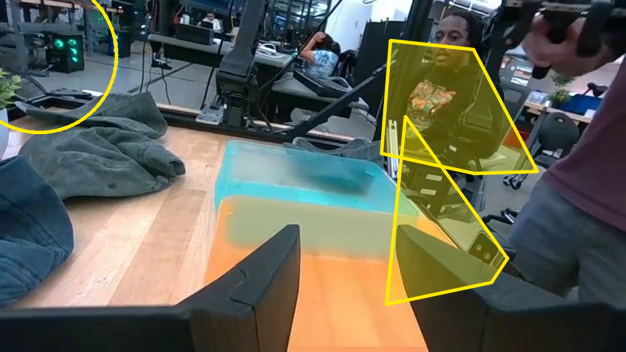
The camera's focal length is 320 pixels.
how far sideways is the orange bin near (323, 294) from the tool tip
0.1 in to the left
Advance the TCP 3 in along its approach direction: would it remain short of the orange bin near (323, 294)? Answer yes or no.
yes
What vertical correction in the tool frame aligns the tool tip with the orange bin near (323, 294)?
6.9 in down
